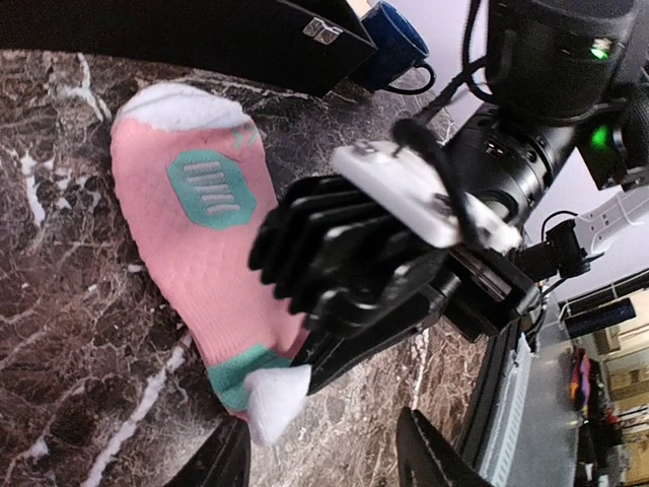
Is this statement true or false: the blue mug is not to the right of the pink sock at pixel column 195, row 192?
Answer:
false
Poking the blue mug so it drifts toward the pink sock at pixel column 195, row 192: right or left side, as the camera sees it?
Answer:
right
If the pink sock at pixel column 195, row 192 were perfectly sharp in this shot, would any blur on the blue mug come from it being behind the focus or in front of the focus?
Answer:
behind the focus
